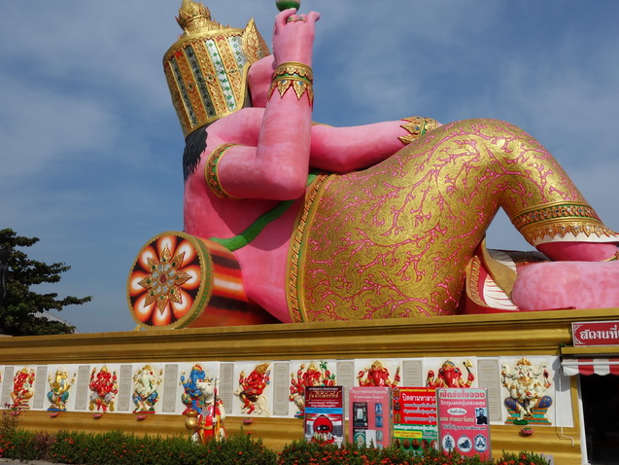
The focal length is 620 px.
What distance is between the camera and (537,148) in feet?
28.5

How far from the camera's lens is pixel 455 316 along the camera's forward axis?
293 inches

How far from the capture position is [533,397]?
695 centimetres

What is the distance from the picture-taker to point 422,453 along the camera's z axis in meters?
6.77

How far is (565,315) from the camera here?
22.8 ft

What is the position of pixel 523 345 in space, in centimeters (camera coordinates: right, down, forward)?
(246, 130, 716)

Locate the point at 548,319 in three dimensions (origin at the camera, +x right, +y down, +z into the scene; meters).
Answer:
(2.70, 0.98, 7.02)

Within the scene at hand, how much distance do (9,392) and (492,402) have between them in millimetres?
8596

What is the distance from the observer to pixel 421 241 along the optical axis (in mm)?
8521

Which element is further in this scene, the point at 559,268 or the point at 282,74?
the point at 282,74

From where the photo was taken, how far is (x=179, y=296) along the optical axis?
952cm

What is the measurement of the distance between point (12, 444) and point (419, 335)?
6344mm

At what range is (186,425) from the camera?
8588 millimetres

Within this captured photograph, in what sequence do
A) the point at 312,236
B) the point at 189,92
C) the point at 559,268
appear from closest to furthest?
the point at 559,268 < the point at 312,236 < the point at 189,92

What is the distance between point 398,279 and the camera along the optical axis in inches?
335

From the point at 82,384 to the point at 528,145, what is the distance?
790 centimetres

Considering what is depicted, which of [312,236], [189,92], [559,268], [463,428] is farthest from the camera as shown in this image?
[189,92]

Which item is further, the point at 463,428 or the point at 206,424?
the point at 206,424

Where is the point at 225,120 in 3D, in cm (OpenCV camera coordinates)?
(-142, -191, 1063)

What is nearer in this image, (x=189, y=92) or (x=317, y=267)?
(x=317, y=267)

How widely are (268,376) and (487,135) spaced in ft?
14.9

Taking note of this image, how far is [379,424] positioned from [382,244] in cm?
253

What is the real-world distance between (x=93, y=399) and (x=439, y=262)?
589cm
